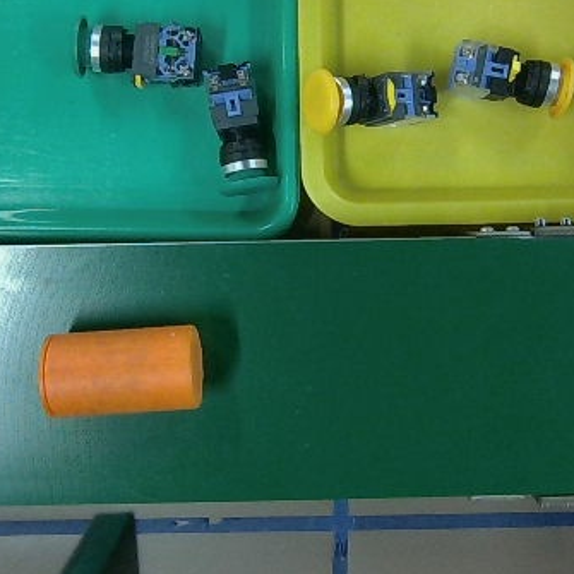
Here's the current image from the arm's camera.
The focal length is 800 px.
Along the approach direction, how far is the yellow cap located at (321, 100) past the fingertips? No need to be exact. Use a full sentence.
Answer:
For the fingertips to be even with the yellow cap located at (321, 100), the arm must advance 13 inches.
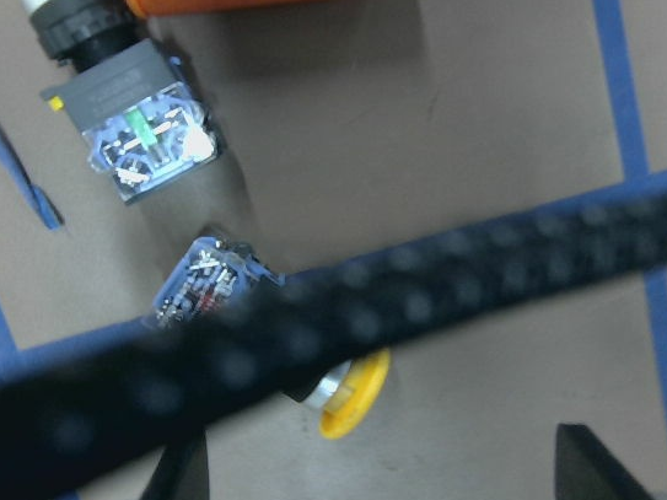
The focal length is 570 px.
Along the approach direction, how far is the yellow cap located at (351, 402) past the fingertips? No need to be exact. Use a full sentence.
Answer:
For the fingertips to be even with the yellow cap located at (351, 402), the arm must advance 1 inch.
